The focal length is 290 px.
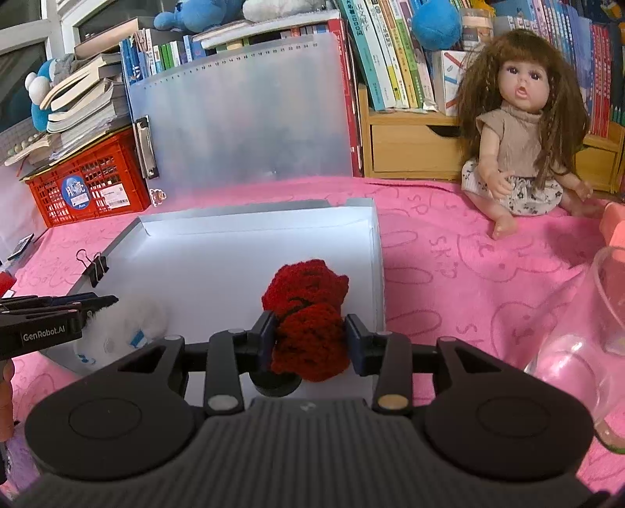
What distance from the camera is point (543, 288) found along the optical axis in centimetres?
19.1

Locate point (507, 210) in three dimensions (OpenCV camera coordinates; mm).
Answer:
(212, -42, 258)

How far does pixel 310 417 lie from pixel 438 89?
436mm

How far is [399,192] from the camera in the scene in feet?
1.146

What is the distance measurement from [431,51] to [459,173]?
0.188 m

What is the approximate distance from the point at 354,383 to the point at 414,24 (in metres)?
0.421

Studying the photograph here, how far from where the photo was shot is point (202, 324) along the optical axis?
0.219 m

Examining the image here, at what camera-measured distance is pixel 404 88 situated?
381mm

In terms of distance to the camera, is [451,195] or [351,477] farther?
[451,195]

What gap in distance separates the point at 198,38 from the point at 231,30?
0.054m

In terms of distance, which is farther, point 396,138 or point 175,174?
point 175,174

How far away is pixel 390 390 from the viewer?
0.061m

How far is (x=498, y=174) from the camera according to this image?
0.765ft

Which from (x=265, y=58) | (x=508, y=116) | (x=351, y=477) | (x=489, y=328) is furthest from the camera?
(x=265, y=58)

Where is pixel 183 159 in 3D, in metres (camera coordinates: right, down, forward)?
(-0.188, -0.134, 0.394)

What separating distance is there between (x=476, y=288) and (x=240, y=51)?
15.44 inches

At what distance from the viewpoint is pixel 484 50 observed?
9.65 inches

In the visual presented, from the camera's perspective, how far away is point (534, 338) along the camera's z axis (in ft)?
0.513

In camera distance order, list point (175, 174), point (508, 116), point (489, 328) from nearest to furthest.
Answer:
point (489, 328)
point (508, 116)
point (175, 174)

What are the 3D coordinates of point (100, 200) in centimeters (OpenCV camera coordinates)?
(-40.0, -9.4, 44.7)

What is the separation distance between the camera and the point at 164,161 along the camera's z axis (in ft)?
1.278

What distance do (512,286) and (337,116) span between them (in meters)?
0.286

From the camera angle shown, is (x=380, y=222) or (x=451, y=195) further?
(x=451, y=195)
